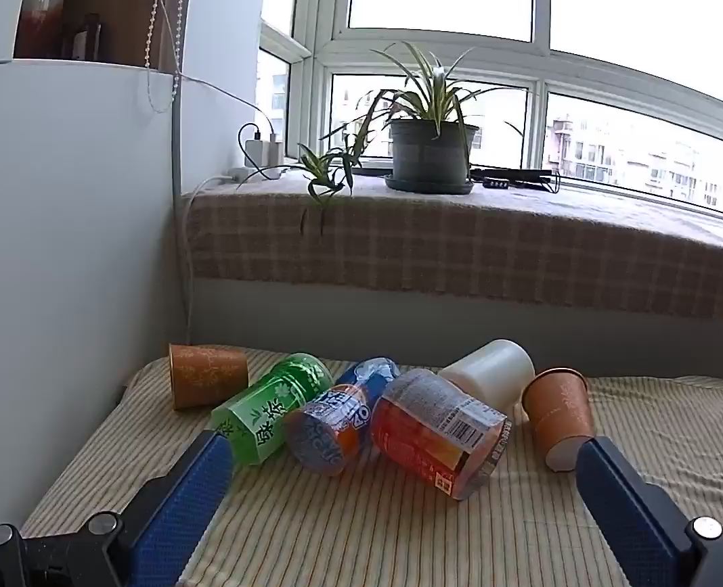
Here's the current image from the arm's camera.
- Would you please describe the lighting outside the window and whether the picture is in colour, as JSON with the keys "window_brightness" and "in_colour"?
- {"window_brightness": "very bright, partly washed out", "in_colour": true}
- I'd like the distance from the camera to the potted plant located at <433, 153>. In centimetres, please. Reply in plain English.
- The distance between the lens and the potted plant located at <433, 153> is 60.7 centimetres.
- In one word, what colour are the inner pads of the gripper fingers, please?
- Blue
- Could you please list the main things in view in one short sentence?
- Several cups and bottles lie on a striped cloth between two gripper fingers, with a potted plant on a windowsill behind.
